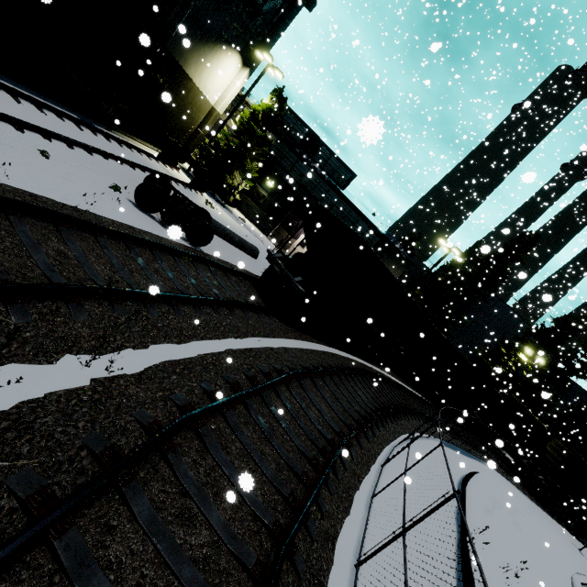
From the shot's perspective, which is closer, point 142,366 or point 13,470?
point 13,470

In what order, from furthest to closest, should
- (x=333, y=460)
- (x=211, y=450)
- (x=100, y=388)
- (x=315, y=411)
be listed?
(x=315, y=411) → (x=333, y=460) → (x=211, y=450) → (x=100, y=388)

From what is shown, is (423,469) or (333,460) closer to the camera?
(333,460)

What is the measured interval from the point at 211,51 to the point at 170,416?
22.2 m

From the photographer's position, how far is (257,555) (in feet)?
12.0

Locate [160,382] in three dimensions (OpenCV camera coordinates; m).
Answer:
(-2.13, 1.42, 4.71)

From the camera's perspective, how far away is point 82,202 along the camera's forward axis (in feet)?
24.4

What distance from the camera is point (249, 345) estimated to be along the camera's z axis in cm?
817

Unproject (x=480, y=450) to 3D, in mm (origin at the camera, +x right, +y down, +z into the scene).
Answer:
(14328, 12075, 22531)

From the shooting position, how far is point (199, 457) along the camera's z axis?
4.13 meters

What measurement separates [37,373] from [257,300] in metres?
7.91

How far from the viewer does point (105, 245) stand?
6426 millimetres

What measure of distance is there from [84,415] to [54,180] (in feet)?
21.9

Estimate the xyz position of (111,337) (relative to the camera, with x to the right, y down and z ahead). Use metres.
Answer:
(-2.91, 0.70, 4.70)

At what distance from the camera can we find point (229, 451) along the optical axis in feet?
15.1

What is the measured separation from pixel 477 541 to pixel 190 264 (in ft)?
39.8

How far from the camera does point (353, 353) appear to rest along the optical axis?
16.9 m

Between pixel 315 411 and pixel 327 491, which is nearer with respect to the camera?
pixel 327 491

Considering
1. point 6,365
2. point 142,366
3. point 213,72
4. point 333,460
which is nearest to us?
point 6,365

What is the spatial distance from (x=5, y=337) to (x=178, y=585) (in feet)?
10.9

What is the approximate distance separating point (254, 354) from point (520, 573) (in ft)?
36.9

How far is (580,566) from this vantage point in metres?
17.1

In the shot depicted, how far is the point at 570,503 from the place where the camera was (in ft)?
80.8
